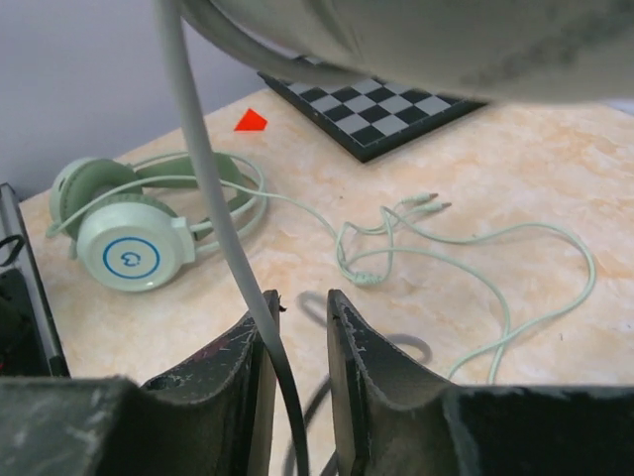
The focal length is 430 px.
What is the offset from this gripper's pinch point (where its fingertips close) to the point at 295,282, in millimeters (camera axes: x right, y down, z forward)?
(-17, 23, 285)

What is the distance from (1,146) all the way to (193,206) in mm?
312

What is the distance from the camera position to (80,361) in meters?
0.41

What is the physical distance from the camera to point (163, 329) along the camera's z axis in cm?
41.6

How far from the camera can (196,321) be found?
1.370 ft

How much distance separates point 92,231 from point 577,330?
0.43 metres

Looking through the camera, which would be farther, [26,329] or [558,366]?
[26,329]

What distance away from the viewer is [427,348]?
36.7 cm

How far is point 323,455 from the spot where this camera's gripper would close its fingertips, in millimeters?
221

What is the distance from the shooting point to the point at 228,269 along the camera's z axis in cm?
45.9

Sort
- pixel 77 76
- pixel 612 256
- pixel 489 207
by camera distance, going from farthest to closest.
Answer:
pixel 77 76, pixel 489 207, pixel 612 256

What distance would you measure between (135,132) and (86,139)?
0.239 ft

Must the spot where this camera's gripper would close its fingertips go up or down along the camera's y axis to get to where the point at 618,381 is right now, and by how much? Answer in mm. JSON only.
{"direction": "down", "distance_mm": 89}

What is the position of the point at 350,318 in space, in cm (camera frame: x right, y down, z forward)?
(0.9, 2.2, 11.5)

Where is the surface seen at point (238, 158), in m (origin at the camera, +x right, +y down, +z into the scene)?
(-0.104, -0.105, 0.565)

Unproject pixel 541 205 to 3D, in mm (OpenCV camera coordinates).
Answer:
(242, -35, 461)

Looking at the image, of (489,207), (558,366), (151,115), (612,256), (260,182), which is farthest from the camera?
(151,115)

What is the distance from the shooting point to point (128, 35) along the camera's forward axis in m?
0.61

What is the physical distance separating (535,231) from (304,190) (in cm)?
26.1

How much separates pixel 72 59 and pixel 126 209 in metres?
0.34

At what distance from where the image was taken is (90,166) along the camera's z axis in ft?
1.50

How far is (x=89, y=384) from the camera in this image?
0.113 ft

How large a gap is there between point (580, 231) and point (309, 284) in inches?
10.94

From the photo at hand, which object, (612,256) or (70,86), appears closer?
(612,256)

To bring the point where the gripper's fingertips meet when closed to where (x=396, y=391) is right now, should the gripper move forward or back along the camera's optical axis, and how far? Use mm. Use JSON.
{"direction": "back", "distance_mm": 80}

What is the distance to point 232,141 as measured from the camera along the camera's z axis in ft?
2.06

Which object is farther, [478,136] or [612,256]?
[478,136]
